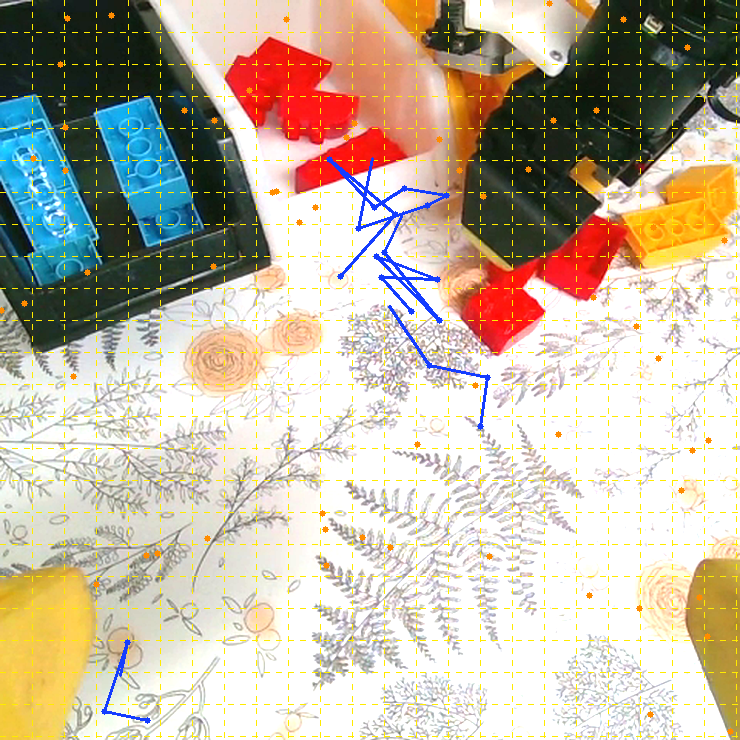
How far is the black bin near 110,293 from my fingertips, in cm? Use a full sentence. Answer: Distance from the claw tips to the black bin near 110,293 is estimated at 24.0 centimeters.
